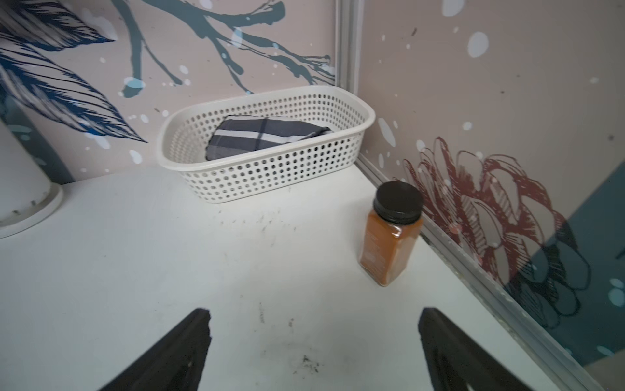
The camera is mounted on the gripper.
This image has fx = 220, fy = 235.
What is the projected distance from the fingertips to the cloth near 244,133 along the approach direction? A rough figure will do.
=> 37 centimetres.
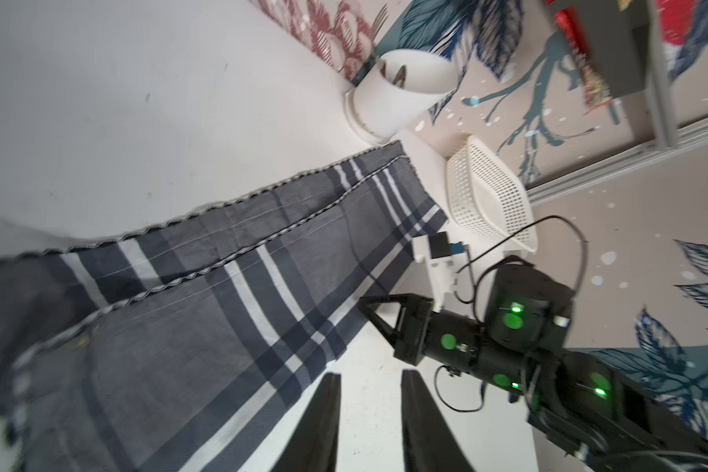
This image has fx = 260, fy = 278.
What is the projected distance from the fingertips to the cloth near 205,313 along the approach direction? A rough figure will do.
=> 15 centimetres.
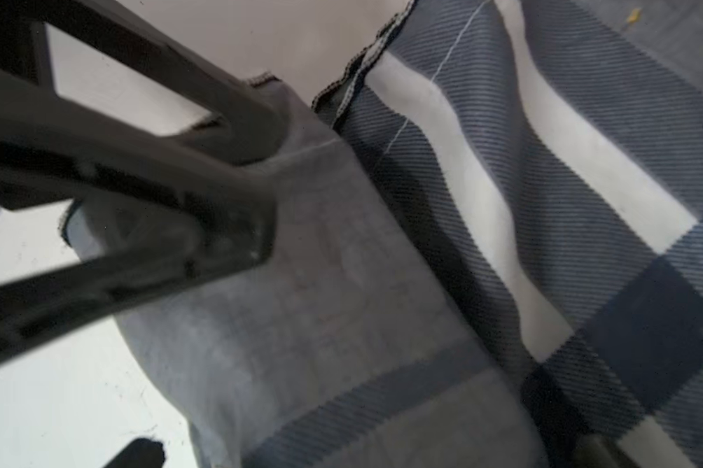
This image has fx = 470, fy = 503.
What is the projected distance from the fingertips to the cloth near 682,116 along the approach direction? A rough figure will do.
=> 5 centimetres.
